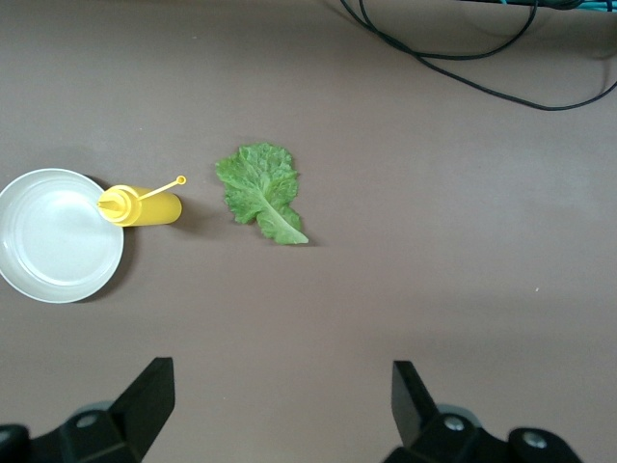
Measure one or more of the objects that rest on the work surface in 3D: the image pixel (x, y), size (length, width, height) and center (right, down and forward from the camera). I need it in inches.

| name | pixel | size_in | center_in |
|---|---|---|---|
| yellow squeeze bottle | [122, 205] | [2.7, 1.9, 6.1] | [-8.0, -1.7, 19.1] |
| green lettuce leaf | [260, 182] | [6.0, 4.3, 0.9] | [-2.7, -2.0, 21.7] |

